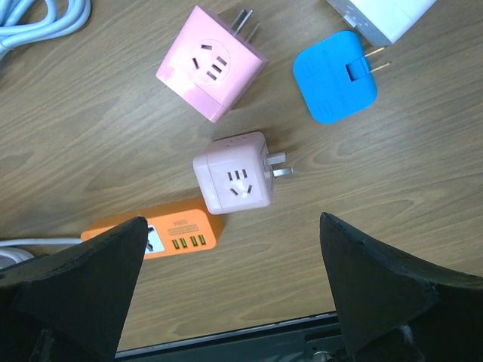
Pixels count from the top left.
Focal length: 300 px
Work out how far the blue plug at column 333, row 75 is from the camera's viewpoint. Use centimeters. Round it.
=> The depth is 24 cm.
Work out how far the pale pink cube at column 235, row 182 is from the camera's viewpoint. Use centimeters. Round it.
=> The depth is 25 cm.
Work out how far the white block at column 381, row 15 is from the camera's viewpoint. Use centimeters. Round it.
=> The depth is 18 cm.
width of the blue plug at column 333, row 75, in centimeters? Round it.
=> 6 cm, roughly.
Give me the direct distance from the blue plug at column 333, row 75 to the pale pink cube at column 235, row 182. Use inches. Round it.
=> About 5 in apart.
